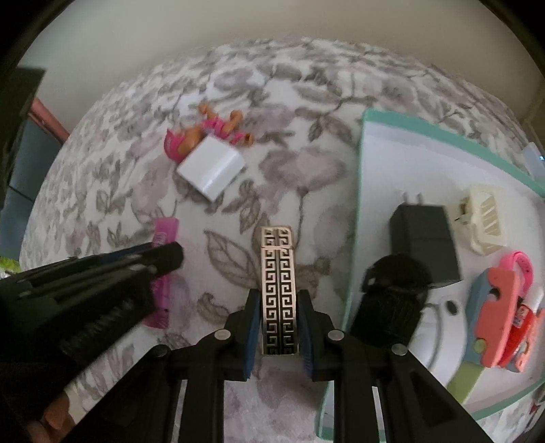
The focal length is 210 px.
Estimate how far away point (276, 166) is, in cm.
16.2
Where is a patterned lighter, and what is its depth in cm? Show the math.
Pixel: (279, 290)
Opposite edges: (261, 291), (295, 290)
Size in the image = √((295 − 261)² + (291 − 290)²) = 34 px
Physical size ≈ 1.9 cm
Distance = focal length × physical size / size in the image = 210 × 1.9 / 34 = 11.7 cm
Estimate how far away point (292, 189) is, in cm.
15.3
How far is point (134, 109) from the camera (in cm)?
26.4
